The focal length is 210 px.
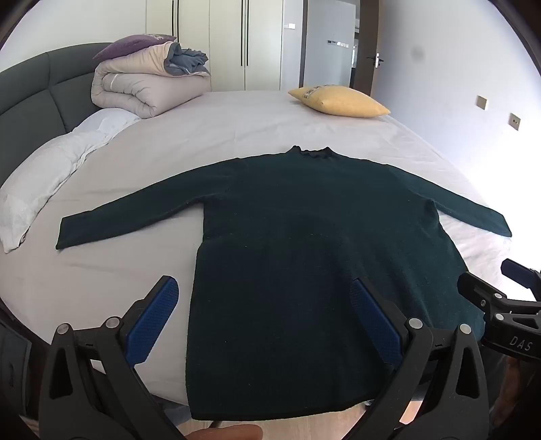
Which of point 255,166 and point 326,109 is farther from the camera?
point 326,109

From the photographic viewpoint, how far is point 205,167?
0.465 metres

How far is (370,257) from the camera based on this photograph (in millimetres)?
279

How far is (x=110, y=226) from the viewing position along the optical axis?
34.2cm

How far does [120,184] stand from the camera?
1.532 feet

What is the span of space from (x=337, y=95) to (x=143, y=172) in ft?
2.846

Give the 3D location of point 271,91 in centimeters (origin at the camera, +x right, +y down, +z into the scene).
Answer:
(5.3, -96.9, 140.7)

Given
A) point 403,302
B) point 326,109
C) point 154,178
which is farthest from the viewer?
point 326,109

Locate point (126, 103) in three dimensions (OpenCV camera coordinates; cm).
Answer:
(-82.5, -68.3, 91.7)

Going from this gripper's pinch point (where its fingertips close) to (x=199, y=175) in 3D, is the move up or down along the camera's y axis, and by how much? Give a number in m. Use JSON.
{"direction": "up", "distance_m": 0.128}

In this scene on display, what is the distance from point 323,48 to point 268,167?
3644mm

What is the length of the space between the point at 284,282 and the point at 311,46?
3.695 m

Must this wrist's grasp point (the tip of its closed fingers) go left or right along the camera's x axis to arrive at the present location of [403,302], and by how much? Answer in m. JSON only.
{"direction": "right", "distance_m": 0.186}

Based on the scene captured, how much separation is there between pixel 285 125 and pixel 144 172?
0.540 meters

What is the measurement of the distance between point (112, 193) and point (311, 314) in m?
0.530

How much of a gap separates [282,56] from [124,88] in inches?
75.24

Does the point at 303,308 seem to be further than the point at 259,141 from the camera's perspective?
No

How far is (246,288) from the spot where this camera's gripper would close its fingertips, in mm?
127

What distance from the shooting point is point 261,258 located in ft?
0.897

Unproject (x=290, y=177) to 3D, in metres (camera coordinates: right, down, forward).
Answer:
(0.053, -0.083, 0.425)

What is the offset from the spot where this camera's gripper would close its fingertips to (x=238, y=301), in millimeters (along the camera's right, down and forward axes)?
(-30, 63, 102)

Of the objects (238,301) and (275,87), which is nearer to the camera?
(238,301)

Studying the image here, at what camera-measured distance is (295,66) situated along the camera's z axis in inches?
91.91

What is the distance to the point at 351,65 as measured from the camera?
3007 mm

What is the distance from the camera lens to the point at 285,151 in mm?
583

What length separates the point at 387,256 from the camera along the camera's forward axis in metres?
0.279

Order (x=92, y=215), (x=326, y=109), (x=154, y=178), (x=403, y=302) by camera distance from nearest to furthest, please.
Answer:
(x=403, y=302) → (x=92, y=215) → (x=154, y=178) → (x=326, y=109)
